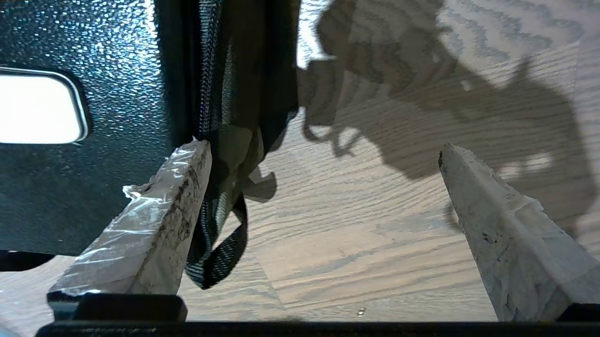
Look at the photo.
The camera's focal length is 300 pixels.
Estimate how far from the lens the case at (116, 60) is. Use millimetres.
Estimated at 98 millimetres.
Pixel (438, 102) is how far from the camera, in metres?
0.255 metres or so.
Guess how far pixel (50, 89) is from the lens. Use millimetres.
101 millimetres or so.
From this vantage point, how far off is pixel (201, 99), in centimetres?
Estimated at 10.9 centimetres.
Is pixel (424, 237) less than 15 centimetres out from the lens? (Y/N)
N.
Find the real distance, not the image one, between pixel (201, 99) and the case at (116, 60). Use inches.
Around 1.1 inches, point to point.
